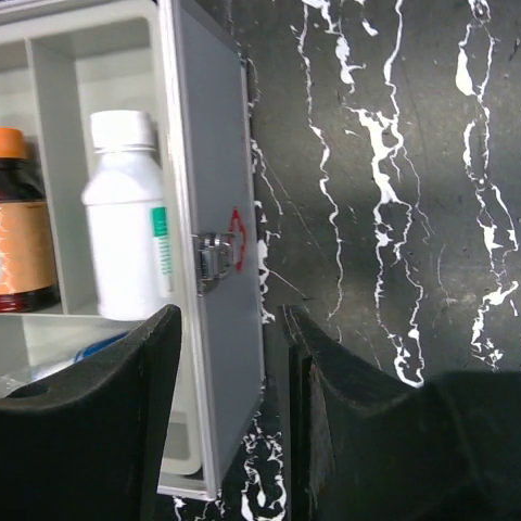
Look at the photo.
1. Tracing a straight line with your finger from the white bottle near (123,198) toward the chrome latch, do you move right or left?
Right.
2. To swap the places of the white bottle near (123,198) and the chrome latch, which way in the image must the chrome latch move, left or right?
Left.
